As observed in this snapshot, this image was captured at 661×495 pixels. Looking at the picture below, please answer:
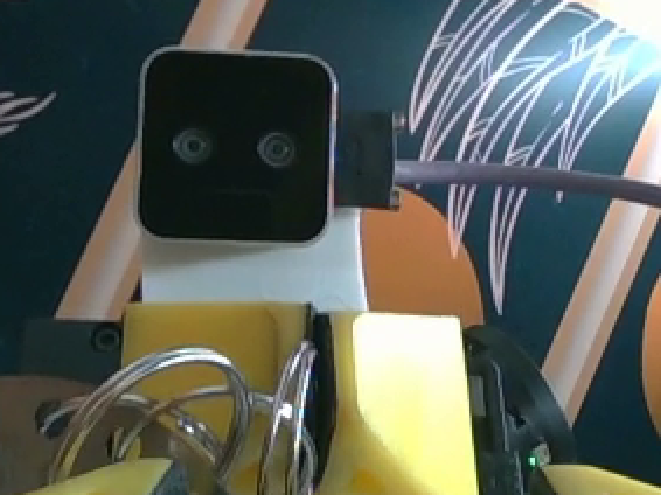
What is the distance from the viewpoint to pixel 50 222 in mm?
636

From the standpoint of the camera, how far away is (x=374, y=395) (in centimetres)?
11.4

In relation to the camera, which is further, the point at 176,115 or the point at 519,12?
the point at 519,12

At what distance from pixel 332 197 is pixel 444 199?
491mm

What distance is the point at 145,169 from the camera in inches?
7.71

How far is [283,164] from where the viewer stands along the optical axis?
20.2 cm

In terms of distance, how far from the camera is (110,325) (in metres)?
0.189

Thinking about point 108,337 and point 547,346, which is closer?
point 108,337

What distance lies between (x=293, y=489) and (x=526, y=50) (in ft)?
2.055

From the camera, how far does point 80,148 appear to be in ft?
2.081

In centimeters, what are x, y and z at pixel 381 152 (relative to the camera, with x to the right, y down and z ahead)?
(1.2, -2.2, 21.4)

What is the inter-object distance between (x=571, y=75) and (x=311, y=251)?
0.543 m

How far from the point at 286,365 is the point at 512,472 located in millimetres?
94

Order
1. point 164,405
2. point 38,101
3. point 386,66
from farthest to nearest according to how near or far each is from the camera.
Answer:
point 386,66 → point 38,101 → point 164,405

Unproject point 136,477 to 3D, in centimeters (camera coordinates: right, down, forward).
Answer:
(-1.8, 2.1, 8.7)

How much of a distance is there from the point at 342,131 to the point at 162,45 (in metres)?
0.458

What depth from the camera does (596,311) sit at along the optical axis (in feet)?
2.374

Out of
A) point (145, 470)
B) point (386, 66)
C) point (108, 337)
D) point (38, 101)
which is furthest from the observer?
point (386, 66)

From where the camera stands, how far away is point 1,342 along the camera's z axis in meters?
0.639

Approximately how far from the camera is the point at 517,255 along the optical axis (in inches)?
27.79

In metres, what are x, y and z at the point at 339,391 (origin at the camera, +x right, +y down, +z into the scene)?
(0.001, 0.017, 0.110)

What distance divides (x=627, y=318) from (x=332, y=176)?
576mm

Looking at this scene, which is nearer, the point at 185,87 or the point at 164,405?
the point at 164,405
